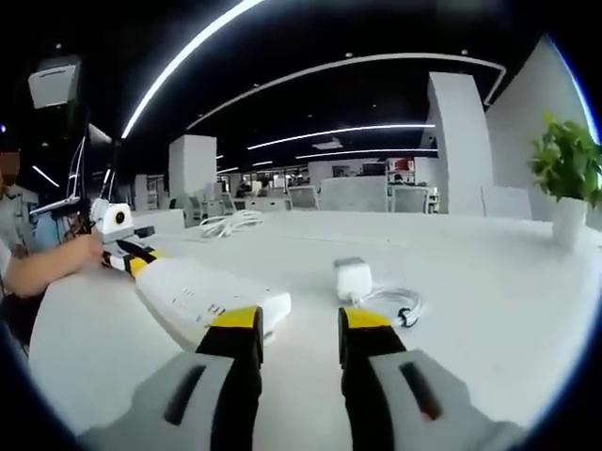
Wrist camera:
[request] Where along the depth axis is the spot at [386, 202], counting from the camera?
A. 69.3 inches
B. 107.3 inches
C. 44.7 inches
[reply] C.
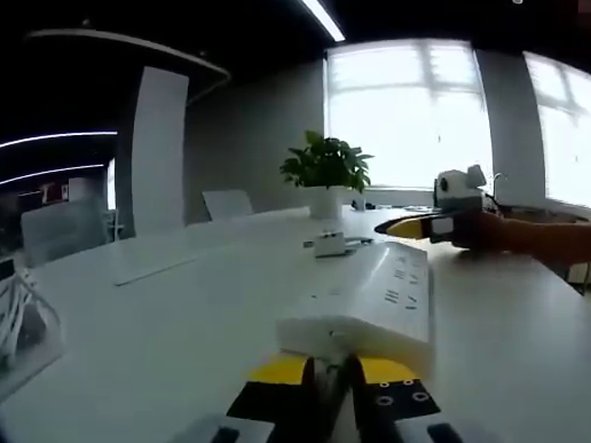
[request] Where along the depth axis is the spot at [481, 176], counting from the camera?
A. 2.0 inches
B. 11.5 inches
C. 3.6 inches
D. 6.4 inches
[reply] B.
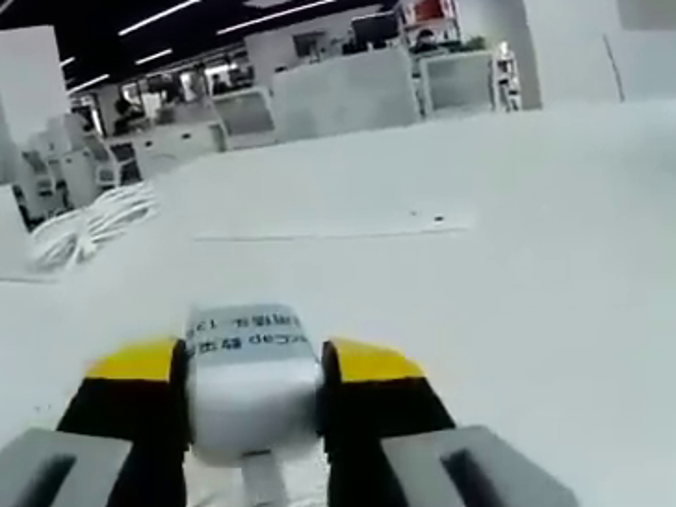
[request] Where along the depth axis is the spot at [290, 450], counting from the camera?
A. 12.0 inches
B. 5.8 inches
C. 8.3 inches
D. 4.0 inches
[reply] D.
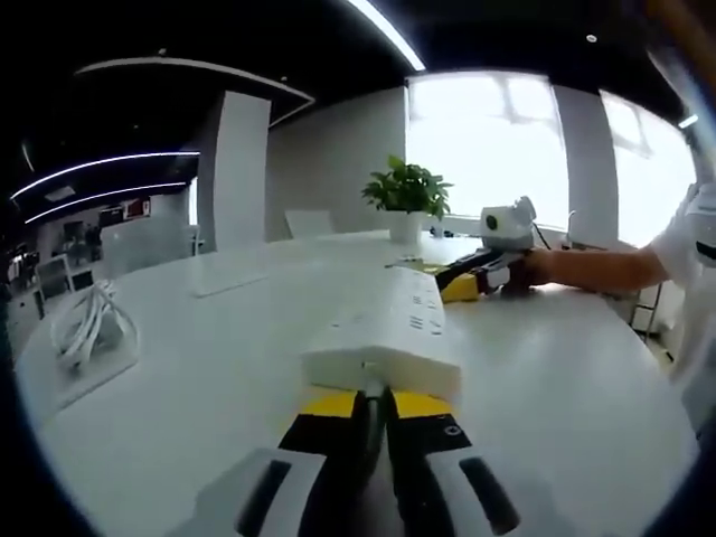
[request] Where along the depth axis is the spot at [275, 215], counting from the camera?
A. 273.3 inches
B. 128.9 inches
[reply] B.
